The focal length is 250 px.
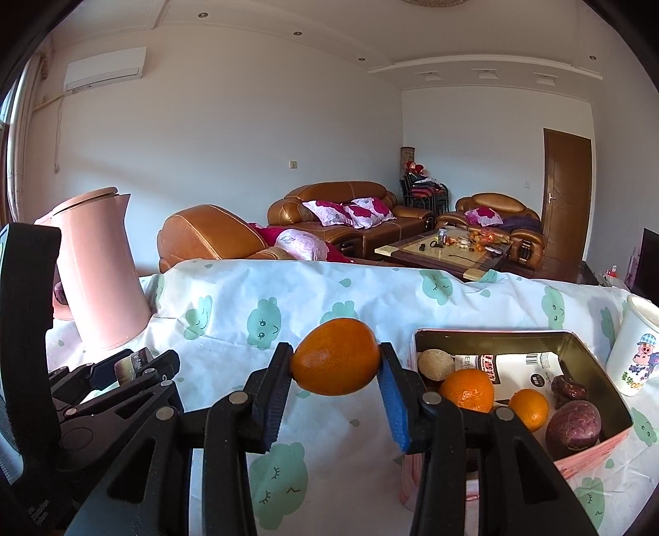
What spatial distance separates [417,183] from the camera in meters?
3.700

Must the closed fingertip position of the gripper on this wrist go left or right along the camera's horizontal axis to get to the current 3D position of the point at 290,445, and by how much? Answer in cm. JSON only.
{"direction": "left", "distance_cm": 3.2}

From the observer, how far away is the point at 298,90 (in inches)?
92.66

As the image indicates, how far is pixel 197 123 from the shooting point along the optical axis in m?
1.738

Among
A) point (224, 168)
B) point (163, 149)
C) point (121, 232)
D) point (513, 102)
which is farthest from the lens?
point (513, 102)

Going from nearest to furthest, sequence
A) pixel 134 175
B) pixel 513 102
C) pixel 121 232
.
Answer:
pixel 121 232 → pixel 134 175 → pixel 513 102

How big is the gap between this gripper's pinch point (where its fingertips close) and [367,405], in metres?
0.098

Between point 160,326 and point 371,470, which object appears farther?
point 160,326

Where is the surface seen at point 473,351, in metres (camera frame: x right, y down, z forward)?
(0.143, 0.068, 0.221)

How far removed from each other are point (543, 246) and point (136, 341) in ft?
11.782

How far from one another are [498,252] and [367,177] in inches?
97.75

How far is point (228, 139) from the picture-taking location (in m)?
2.021

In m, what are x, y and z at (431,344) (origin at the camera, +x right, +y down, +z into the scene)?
(0.095, 0.058, 0.224)

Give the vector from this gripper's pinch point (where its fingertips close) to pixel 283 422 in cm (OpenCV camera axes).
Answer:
(-4.1, 7.6, 5.1)

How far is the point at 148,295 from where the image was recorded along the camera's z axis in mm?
353

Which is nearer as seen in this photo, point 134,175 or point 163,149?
point 134,175

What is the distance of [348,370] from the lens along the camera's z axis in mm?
100

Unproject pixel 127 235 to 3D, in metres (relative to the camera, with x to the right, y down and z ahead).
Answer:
(-1.740, -0.416, 1.598)

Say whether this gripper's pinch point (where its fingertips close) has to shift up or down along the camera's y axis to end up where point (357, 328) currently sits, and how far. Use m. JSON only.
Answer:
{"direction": "up", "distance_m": 0.018}

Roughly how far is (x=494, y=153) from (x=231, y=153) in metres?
3.835

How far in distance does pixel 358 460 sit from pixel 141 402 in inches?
5.65

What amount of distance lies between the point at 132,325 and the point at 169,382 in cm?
27.0

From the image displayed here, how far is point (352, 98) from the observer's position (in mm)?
2957

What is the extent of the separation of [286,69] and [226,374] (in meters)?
3.239

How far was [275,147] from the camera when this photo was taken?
2.427 metres

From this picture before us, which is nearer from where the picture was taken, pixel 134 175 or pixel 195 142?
pixel 134 175

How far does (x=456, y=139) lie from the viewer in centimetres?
341.0
